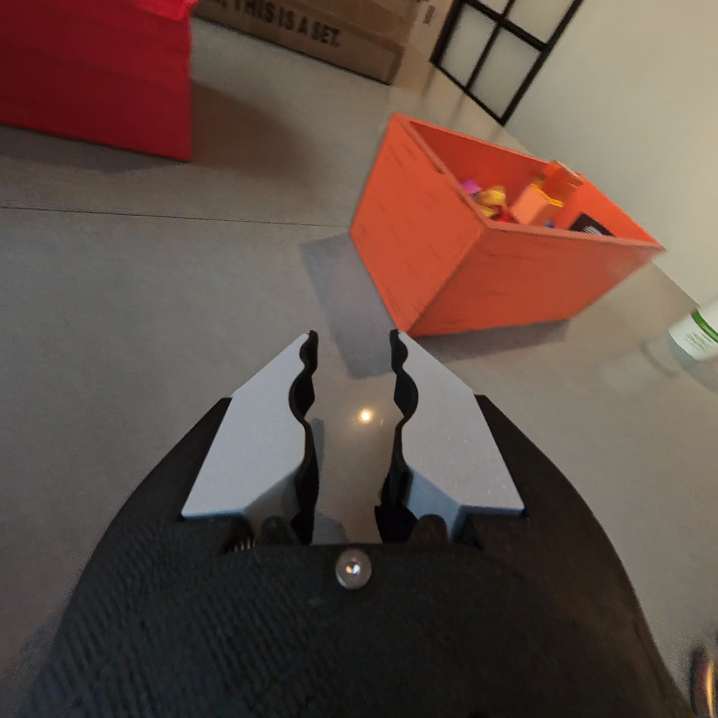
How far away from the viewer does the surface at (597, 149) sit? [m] About 1.747 m from the camera.
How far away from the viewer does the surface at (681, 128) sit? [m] About 1.471 m from the camera.
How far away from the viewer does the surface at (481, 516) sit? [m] About 0.062 m from the camera.
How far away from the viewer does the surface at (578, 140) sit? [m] About 1.814 m from the camera.
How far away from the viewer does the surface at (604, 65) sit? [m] About 1.661 m from the camera.
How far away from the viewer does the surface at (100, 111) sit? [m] About 0.216 m from the camera.
